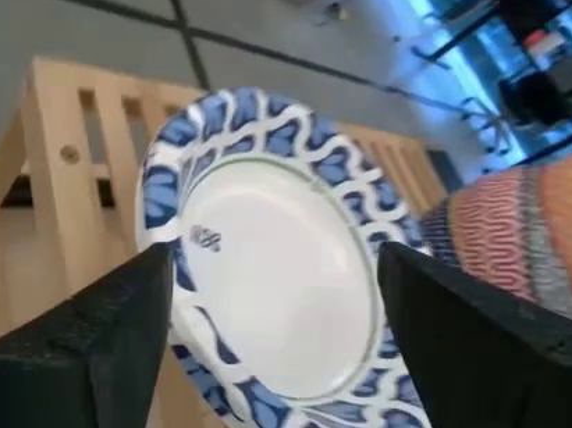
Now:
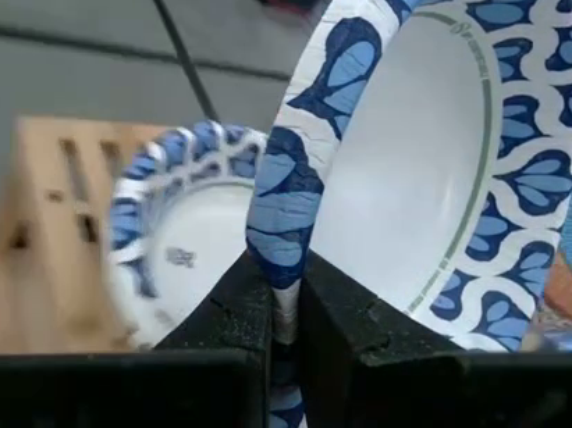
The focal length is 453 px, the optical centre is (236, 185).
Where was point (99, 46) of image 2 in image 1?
[95, 1]
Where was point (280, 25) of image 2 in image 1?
[281, 2]
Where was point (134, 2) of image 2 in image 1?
out of view
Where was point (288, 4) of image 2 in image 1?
out of view
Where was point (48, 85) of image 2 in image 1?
[38, 35]
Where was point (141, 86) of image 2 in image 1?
[135, 48]
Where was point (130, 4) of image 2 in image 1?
out of view
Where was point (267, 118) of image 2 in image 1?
hidden
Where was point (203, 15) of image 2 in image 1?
out of view
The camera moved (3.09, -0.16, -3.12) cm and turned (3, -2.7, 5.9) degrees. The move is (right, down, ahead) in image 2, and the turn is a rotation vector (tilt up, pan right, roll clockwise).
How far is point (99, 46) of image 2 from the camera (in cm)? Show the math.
Same point in image 1: (95, 1)
Lens distortion: small
With the camera's turn undone = (95, 1) rotated by (-3, 2.7, -5.9) degrees = (104, 44)
Parallax in x = 104 - 99 = 5 px, too small to triangulate
Depth by eye ~ 198.8 cm
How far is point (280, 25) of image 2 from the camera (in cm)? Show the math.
Same point in image 1: (281, 2)
Lens distortion: small
With the camera's turn undone = (281, 2) rotated by (-3, 2.7, -5.9) degrees = (284, 24)
Parallax in x = 284 - 280 = 4 px, too small to triangulate
Depth by eye ~ 320.1 cm
